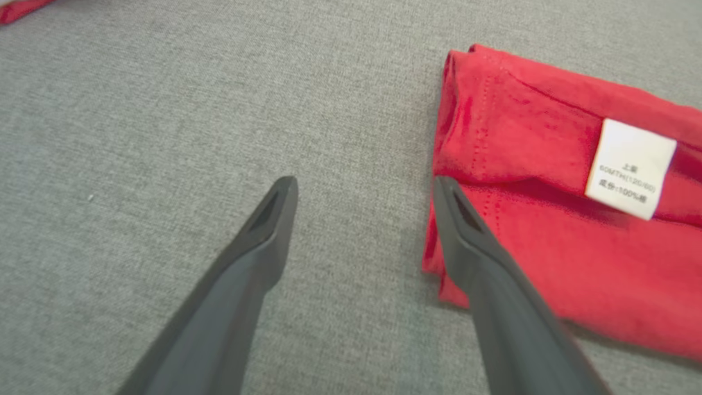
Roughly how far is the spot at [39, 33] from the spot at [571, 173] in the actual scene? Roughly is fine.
0.23 meters
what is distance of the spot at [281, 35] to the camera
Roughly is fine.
0.16 meters
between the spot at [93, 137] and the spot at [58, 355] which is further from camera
the spot at [93, 137]
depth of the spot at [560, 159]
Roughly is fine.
0.12 meters
